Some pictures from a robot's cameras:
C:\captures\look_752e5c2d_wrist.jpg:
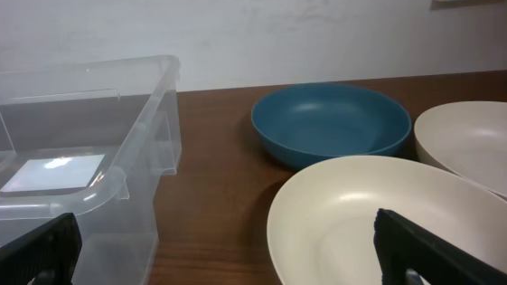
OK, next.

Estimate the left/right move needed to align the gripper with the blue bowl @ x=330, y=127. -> Estimate: 169mm right.
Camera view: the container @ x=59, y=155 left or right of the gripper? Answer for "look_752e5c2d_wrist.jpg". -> Should be left.
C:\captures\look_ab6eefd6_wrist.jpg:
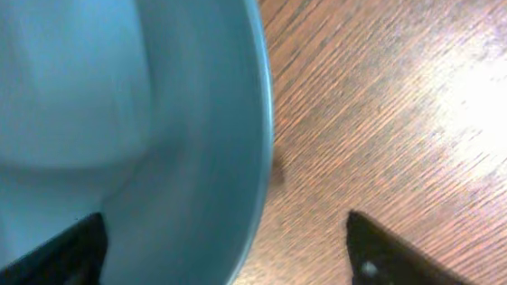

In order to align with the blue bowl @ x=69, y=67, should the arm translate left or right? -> left
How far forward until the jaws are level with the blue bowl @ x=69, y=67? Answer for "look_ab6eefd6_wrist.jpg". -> 41mm in the pointing direction.
